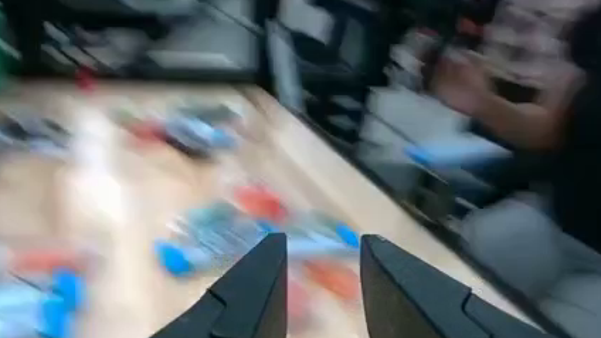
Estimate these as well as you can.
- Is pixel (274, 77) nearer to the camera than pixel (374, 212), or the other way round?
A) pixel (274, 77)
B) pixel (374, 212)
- B
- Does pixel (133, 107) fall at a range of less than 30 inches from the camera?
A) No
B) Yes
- B
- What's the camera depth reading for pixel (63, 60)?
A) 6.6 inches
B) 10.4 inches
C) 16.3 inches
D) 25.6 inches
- D
